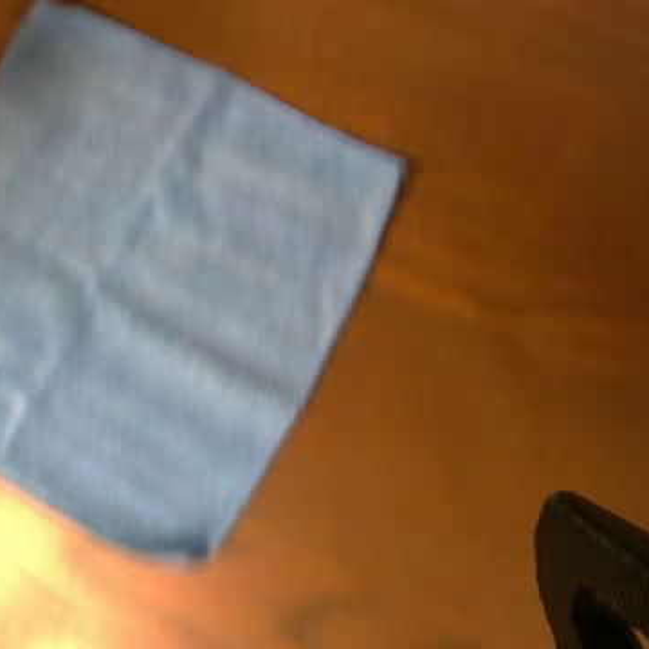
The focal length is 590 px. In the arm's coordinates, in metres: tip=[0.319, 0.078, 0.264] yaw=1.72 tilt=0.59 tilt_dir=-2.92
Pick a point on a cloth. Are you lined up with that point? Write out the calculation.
Cloth: pixel (89, 323)
Going straight down, the gripper lands at: (269, 446)
Gap right in the image ≈ -0.118 m
Gap up in the image ≈ 0.078 m
Image right, in the arm's axes = (cos(yaw), sin(yaw)) = (cos(1.72), sin(1.72)) = (-0.149, 0.989)
Image up, in the arm's axes = (-sin(yaw), cos(yaw)) = (-0.989, -0.149)
Move = gap right × image right + gap up × image up = -0.118 × (-0.149, 0.989) + 0.078 × (-0.989, -0.149) = (-0.060, -0.128) m
New position = tip + move = (0.319, 0.078) + (-0.060, -0.128) = (0.259, -0.050) m
Distance to move = √((-0.060)² + (-0.128)²) = 0.141 m
Lined up (within 0.02 m)? 0.141 ≥ 0.02, so no
